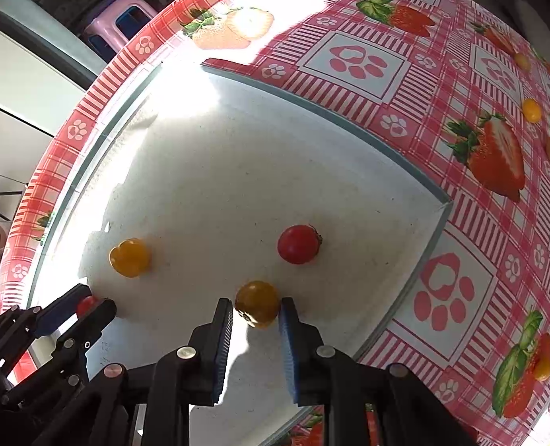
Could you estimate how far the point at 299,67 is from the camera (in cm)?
16.0

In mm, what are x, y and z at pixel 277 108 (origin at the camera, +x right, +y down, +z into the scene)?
(2, -67, 132)

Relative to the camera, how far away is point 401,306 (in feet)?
0.380

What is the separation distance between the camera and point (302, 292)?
0.124 metres

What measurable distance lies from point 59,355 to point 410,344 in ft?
0.637

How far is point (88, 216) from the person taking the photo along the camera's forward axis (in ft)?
0.516

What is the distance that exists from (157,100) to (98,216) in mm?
105

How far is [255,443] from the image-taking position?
10.8 cm

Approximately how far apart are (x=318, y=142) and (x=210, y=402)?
0.135 meters

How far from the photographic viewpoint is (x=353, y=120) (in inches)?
5.66

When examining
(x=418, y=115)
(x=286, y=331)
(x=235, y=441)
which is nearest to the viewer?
(x=286, y=331)

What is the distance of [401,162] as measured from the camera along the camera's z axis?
101 millimetres

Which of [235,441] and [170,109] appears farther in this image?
[170,109]

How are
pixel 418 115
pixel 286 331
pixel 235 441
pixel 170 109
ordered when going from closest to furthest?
pixel 286 331 < pixel 235 441 < pixel 418 115 < pixel 170 109

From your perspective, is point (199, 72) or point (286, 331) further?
point (199, 72)

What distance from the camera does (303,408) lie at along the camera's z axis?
85 mm

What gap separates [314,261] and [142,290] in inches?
4.32

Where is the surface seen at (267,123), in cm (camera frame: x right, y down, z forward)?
(-0.4, -6.4, 14.8)

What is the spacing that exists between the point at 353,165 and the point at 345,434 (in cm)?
12.5

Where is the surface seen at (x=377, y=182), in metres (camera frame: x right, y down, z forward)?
(0.057, -0.023, 0.126)

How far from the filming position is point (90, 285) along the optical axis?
14.6cm

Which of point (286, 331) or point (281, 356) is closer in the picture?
point (286, 331)

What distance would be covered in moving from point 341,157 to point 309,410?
0.426 feet
